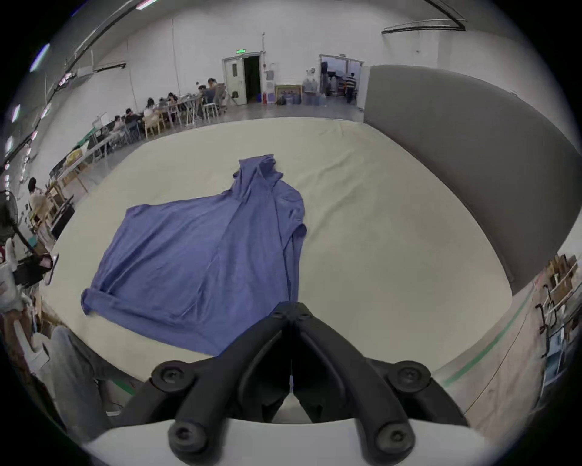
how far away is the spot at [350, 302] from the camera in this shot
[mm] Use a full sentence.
The spot at [350, 302] sits 256 mm from the camera.

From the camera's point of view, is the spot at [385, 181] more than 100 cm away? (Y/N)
N.

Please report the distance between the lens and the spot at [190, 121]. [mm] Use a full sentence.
The camera is separated from the spot at [190, 121] by 3822 mm.

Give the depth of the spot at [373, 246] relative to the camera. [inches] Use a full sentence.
In camera coordinates, the spot at [373, 246] has a depth of 13.0 in.

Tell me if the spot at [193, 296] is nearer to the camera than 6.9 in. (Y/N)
N.

